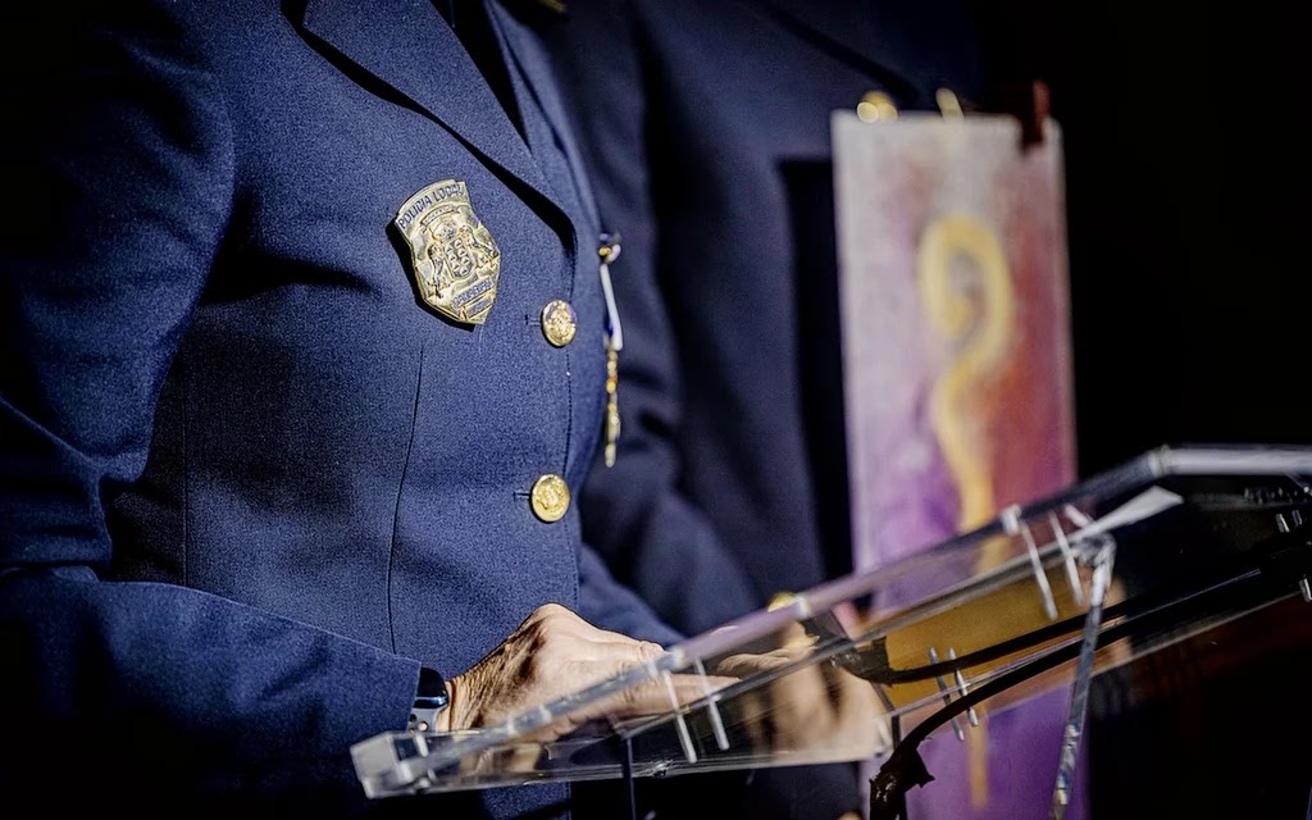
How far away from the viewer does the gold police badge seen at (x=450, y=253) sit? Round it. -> 41in
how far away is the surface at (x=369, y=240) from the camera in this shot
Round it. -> 40in
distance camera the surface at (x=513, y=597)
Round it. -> 43in
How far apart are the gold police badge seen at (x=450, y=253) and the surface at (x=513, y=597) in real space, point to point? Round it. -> 7in
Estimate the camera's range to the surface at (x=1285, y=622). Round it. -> 40in
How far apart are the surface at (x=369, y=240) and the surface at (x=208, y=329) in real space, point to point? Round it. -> 4in
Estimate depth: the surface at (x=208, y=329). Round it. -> 40in
